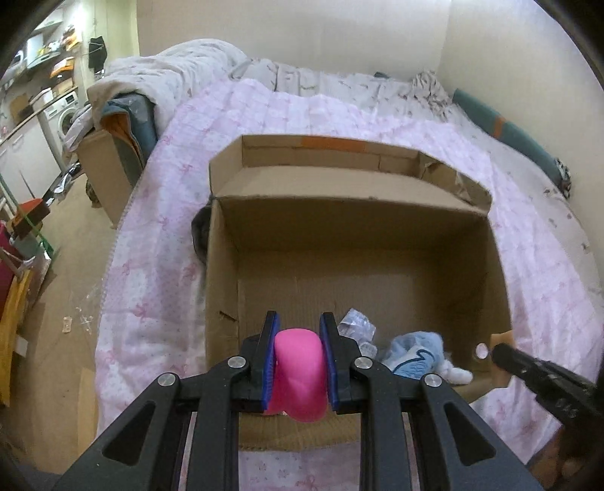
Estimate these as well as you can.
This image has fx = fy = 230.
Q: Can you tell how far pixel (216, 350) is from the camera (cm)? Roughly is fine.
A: Approx. 14 centimeters.
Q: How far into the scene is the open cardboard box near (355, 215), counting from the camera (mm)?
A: Approx. 200 millimeters.
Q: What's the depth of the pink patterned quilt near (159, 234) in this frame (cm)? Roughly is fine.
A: Approx. 27 centimeters.
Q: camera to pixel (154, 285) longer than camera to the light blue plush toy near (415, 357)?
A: Yes.
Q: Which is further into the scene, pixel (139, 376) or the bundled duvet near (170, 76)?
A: The bundled duvet near (170, 76).
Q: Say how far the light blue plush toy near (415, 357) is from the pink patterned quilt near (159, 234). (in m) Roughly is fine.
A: Approx. 0.33 meters.
